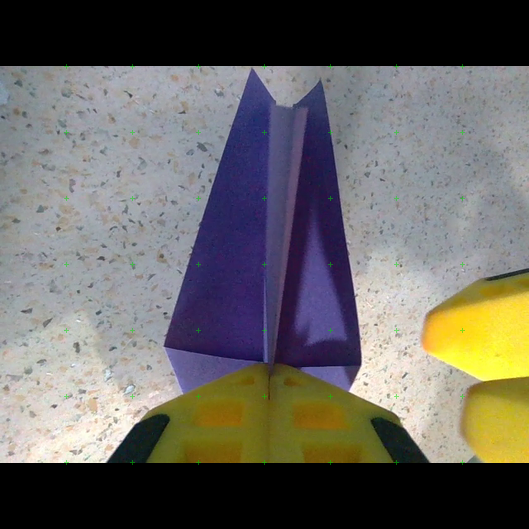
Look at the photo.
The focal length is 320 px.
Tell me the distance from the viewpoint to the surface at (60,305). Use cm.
12 cm.
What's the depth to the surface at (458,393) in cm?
24 cm.
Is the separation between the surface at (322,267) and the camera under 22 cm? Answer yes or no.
Yes.
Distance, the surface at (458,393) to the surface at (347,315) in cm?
19 cm.
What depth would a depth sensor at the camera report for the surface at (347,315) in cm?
11 cm.
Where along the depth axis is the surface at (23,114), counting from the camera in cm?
11 cm.
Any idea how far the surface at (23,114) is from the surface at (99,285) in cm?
7 cm.
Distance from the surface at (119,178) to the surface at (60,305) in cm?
5 cm.
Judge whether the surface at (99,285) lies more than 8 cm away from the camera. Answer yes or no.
Yes.
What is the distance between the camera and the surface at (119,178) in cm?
13 cm.
